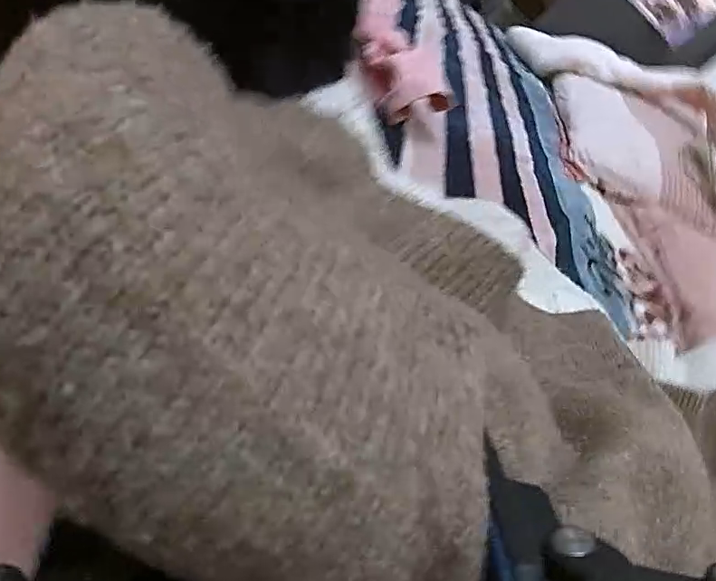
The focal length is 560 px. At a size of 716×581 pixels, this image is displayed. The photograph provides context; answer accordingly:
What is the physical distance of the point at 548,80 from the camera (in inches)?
37.16

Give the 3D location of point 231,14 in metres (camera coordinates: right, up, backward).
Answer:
(-0.058, 0.127, -0.227)

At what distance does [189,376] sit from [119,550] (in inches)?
1.38

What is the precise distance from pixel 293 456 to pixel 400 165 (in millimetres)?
341

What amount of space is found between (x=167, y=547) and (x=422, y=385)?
0.046m

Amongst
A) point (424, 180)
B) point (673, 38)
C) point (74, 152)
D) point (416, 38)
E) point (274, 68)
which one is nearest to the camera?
point (74, 152)

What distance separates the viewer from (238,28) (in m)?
0.239

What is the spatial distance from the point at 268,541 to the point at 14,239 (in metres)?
0.048

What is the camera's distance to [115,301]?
0.059 meters

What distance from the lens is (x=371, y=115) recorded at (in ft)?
1.343

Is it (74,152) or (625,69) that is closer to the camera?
(74,152)

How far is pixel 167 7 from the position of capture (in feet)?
0.659

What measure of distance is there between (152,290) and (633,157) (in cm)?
79.9

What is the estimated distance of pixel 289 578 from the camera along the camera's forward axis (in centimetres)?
6.6

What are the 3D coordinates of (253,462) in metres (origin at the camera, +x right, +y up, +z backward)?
(-0.013, -0.021, -0.064)

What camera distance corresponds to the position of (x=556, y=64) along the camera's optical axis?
0.919 m

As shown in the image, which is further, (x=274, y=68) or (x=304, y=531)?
(x=274, y=68)

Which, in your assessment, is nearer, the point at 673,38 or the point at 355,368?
the point at 355,368

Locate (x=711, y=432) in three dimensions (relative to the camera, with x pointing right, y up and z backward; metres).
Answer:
(0.241, -0.097, -0.315)

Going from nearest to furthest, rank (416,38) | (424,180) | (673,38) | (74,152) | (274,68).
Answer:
(74,152), (274,68), (424,180), (416,38), (673,38)

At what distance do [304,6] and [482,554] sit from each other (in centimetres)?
25.9

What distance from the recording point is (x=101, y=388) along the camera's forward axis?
0.190 feet

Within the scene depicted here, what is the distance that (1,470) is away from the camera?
0.121 m
